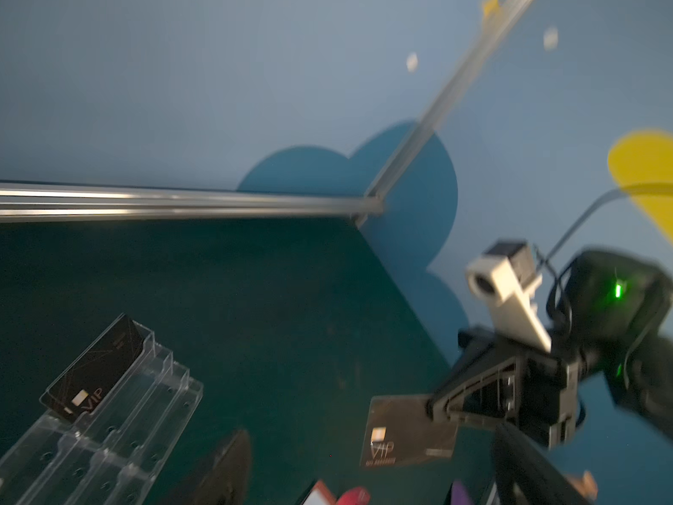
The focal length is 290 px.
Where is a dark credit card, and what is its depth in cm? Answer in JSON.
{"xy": [79, 390], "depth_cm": 24.3}
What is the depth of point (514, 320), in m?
0.236
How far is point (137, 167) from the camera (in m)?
0.406
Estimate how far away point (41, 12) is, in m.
0.248
